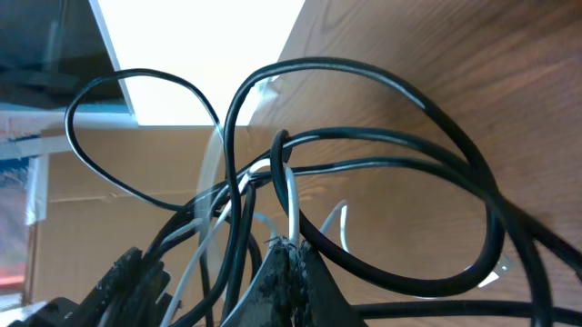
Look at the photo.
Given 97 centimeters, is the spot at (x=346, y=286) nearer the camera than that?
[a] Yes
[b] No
[a] Yes
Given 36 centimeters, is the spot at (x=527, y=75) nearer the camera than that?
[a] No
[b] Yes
[b] Yes
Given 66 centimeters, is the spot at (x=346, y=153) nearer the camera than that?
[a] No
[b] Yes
[b] Yes
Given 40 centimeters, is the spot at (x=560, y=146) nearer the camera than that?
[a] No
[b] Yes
[b] Yes
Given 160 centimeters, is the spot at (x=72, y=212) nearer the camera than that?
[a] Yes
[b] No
[a] Yes
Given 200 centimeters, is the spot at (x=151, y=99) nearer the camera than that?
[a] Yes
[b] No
[a] Yes
